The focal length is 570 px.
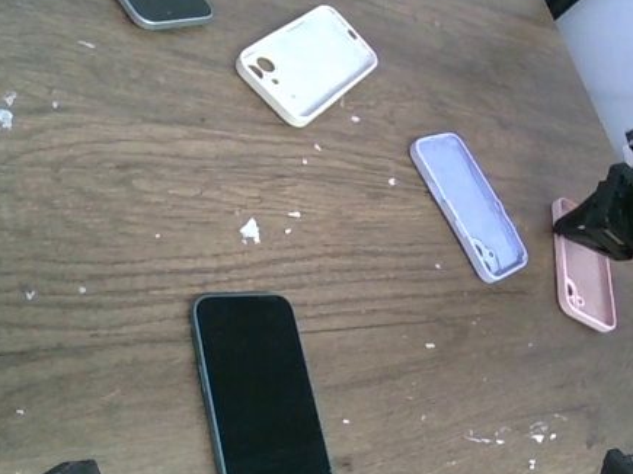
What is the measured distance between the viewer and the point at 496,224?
0.557 m

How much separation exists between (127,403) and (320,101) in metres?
0.302

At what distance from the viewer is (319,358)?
38.6 centimetres

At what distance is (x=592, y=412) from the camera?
1.693 feet

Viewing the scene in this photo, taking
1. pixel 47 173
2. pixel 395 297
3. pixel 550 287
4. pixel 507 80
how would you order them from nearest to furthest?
pixel 47 173
pixel 395 297
pixel 550 287
pixel 507 80

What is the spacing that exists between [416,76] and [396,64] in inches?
1.06

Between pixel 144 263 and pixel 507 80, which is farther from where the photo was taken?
pixel 507 80

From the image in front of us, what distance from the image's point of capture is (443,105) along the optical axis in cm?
61.3

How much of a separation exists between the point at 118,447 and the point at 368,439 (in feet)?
0.536

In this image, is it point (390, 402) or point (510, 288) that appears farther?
point (510, 288)

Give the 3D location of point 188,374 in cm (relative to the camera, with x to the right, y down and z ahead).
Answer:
(-7.5, 8.1, 33.4)

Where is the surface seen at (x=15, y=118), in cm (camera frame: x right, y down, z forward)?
(-17.9, -7.0, 35.4)

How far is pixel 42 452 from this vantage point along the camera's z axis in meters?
0.278

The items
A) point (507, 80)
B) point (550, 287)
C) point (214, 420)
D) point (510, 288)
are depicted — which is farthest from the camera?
point (507, 80)

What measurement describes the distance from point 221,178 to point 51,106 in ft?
0.375

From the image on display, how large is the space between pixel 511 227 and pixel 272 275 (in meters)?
0.276

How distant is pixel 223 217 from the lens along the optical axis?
0.399m

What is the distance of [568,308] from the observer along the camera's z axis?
0.561 meters

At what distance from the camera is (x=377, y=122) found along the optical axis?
21.16 inches

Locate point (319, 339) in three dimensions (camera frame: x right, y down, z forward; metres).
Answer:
(0.002, 0.072, 0.393)

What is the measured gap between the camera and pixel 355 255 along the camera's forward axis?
447 millimetres

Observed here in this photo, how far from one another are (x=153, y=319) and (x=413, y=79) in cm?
39.2

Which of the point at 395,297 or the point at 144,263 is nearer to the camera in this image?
the point at 144,263
